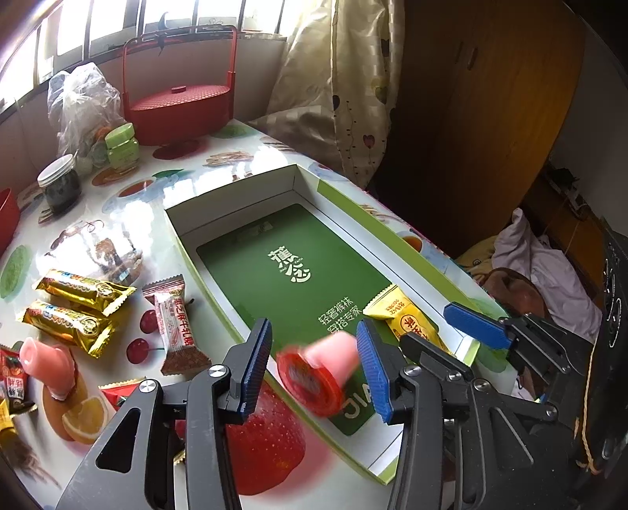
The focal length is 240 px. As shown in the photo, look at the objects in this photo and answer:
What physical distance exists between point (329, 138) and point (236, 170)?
0.393 m

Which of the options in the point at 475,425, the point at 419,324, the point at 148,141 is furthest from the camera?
the point at 148,141

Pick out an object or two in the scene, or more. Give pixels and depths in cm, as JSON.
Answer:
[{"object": "tabletop", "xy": [243, 157], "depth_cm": 31.4}, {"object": "open green box", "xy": [292, 251], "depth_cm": 21.1}, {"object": "blurred pink jelly cup", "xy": [318, 373], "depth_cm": 11.4}]

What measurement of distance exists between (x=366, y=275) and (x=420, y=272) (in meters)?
0.047

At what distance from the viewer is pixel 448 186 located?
0.763m

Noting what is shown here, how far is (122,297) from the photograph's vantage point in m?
0.140

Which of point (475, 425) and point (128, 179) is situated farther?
point (128, 179)

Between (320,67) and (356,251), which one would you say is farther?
(320,67)

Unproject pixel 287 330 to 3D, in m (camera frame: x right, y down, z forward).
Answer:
(-0.017, 0.047, 0.165)

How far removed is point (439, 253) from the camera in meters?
0.248

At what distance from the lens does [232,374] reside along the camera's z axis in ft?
0.250

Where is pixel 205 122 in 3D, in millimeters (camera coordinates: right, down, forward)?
(-190, -253, 348)

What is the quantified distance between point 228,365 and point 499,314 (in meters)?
0.273

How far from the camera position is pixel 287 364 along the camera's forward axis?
0.124 metres

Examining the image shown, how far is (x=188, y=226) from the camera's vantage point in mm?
198

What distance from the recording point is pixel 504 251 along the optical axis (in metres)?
0.664

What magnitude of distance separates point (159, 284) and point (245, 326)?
0.074 meters

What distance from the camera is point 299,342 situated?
160 millimetres
